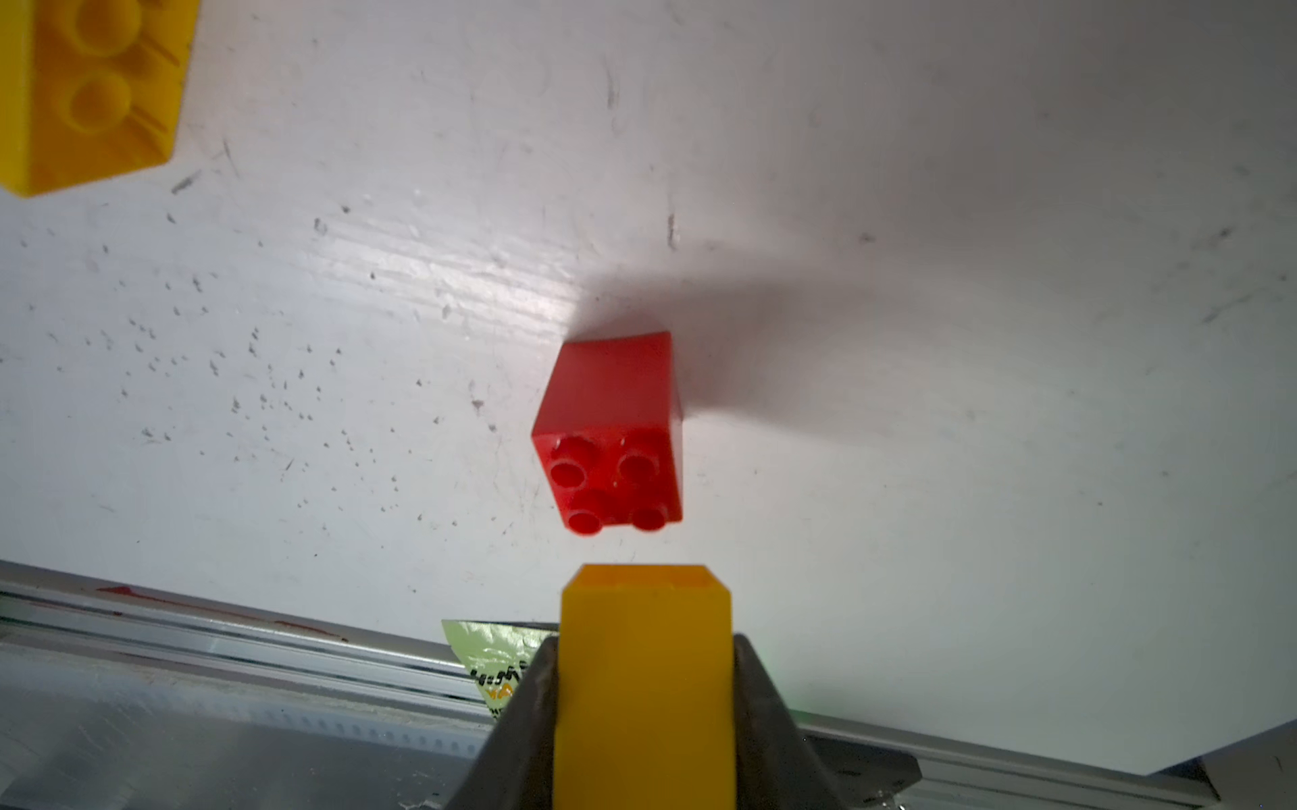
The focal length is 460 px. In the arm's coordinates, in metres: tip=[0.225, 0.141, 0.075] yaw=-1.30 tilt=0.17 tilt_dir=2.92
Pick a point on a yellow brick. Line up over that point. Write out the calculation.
Yellow brick: at (646, 634)
Where the gripper would land: (648, 659)
Error right in the picture: about 0.000 m
Error up in the picture: about 0.018 m
Picture right, in the arm's axes = (cos(yaw), sin(yaw)) = (cos(-1.30), sin(-1.30)) = (0.267, -0.964)
Picture up, in the arm's axes = (-sin(yaw), cos(yaw)) = (0.964, 0.267)
Move = error right * picture right + error up * picture up = 0.000 * (0.267, -0.964) + 0.018 * (0.964, 0.267) = (0.017, 0.005) m
New position = tip + move = (0.225, 0.141) + (0.017, 0.005) = (0.242, 0.146) m
Distance to move = sqrt(0.017^2 + 0.005^2) = 0.018 m
Already lined up (within 0.02 m)? 0.018 < 0.02, so yes
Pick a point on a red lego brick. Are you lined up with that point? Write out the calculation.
Red lego brick: at (605, 434)
Where the gripper would land: (648, 659)
Error right in the picture: about -0.013 m
Error up in the picture: about 0.032 m
Picture right, in the arm's axes = (cos(yaw), sin(yaw)) = (cos(-1.30), sin(-1.30)) = (0.267, -0.964)
Picture up, in the arm's axes = (-sin(yaw), cos(yaw)) = (0.964, 0.267)
Move = error right * picture right + error up * picture up = -0.013 * (0.267, -0.964) + 0.032 * (0.964, 0.267) = (0.027, 0.021) m
New position = tip + move = (0.225, 0.141) + (0.027, 0.021) = (0.252, 0.162) m
Distance to move = sqrt(0.027^2 + 0.021^2) = 0.034 m
Lined up (within 0.02 m)? 0.034 >= 0.02, so no
